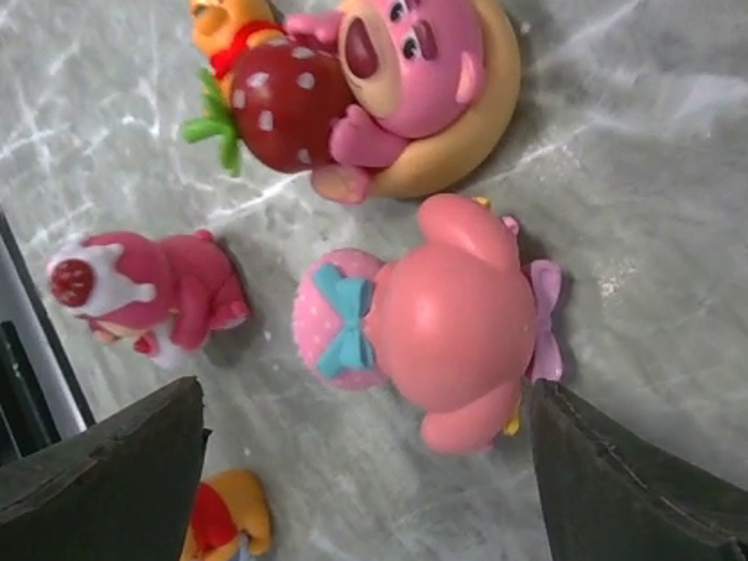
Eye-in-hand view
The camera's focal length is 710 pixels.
> how far ahead of the gripper tips is the pink figurine at pixel (406, 34) along its axis
Answer in a sentence.
The axial distance from the jaws to the pink figurine at pixel (406, 34) is 6.2 centimeters.
> Looking at this frame, should the TCP go left to align with the pink toy at pixel (445, 321)? True or false?
False
> What left-right shift would put the TCP in line with the pink figurine at pixel (406, 34)? Answer in a sentence.
Measured left/right from the fingertips, the pink figurine at pixel (406, 34) sits 0.8 centimeters right.
> how far forward along the gripper's axis is the pink toy at pixel (445, 321) relative to the finger tips
Answer in a sentence.
The along-axis distance from the fingertips to the pink toy at pixel (445, 321) works out to 1.3 centimeters.
